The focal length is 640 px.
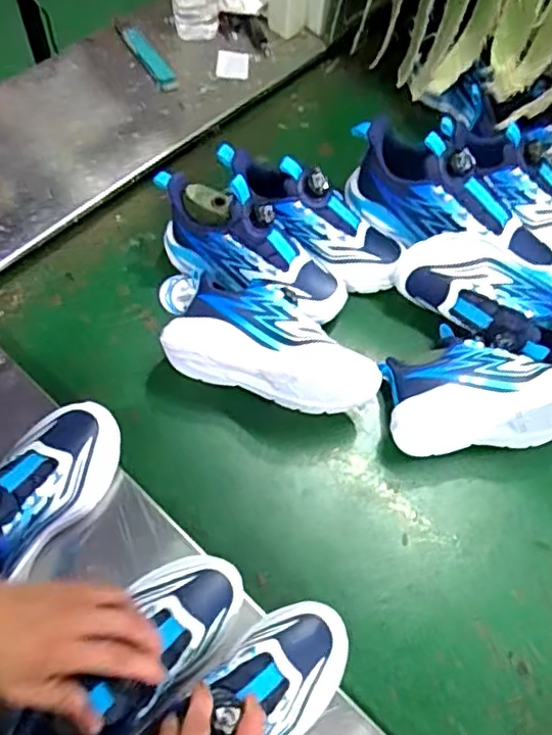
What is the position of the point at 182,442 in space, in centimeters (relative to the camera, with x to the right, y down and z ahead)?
(-10.0, 8.3, 68.6)

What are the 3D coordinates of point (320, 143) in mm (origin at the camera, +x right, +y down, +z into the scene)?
(63, -311, 946)

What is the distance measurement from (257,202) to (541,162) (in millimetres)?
351

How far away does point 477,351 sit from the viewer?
69.1 cm

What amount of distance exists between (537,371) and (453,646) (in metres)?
0.294

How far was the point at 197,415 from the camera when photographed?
2.321 feet

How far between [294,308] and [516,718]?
462mm

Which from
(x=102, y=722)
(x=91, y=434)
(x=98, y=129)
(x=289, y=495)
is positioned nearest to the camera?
(x=102, y=722)

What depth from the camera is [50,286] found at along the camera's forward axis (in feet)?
2.533

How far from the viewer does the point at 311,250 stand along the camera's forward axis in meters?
0.769

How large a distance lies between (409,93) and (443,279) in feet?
1.096

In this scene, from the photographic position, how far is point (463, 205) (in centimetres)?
74.4

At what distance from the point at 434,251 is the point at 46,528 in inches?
19.94

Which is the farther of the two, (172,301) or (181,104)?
(181,104)

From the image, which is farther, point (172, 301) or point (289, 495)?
point (172, 301)

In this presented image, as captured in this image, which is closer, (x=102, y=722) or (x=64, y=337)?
(x=102, y=722)

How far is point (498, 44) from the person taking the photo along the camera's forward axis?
2.571 ft

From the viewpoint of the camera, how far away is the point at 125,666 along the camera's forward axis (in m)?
0.420

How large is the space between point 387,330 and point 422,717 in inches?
16.35

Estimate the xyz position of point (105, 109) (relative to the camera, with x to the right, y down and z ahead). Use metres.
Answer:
(-0.219, -0.327, 0.870)

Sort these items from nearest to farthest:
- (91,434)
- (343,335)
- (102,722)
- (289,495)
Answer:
(102,722)
(91,434)
(289,495)
(343,335)

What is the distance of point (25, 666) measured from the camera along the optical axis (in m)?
0.403

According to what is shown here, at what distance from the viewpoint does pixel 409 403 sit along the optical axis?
26.34 inches
